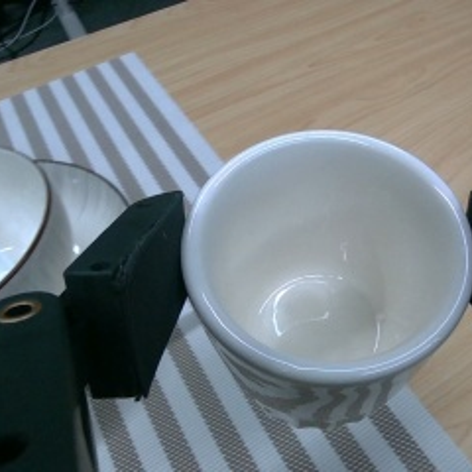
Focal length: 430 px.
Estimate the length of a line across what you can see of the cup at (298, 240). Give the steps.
Actual size ≈ 6.4 cm
Edges: (224, 166), (420, 362)
Apparent size = √((420 − 224)² + (362 − 166)²) = 277 px
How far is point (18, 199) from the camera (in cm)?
23.3
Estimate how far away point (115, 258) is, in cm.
7.5
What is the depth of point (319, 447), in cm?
20.4
